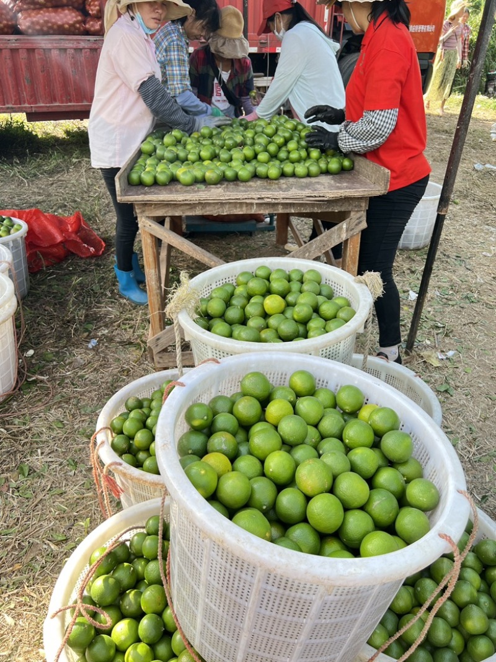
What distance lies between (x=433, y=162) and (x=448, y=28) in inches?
281

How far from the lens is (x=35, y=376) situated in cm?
405

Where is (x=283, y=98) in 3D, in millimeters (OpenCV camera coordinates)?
(364, -2375, 4820)

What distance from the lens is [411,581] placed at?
1.96 m

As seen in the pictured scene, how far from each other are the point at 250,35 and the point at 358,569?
11.3m

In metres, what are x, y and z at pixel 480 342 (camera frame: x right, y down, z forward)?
(2.30, 0.12, 4.67)

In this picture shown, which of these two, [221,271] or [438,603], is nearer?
[438,603]

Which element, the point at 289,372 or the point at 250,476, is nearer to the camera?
the point at 250,476

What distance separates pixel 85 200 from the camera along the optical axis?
7609 mm

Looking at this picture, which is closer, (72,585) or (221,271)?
(72,585)

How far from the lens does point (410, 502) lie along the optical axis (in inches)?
63.1

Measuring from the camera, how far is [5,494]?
3057 mm

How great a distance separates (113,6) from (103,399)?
132 inches

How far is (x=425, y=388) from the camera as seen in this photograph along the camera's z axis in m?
3.10

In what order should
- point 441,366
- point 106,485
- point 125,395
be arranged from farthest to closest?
point 441,366 → point 125,395 → point 106,485

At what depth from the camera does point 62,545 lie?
9.10ft

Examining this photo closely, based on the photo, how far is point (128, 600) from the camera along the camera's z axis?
6.13ft

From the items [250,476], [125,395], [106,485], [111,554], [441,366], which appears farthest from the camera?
[441,366]

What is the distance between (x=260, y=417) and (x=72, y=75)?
881cm

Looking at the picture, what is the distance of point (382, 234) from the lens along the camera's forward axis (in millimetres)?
3633

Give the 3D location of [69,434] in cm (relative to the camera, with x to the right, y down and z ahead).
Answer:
(-133, 77, 352)

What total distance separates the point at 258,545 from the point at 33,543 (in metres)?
2.14

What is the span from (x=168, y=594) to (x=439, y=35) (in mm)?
11863
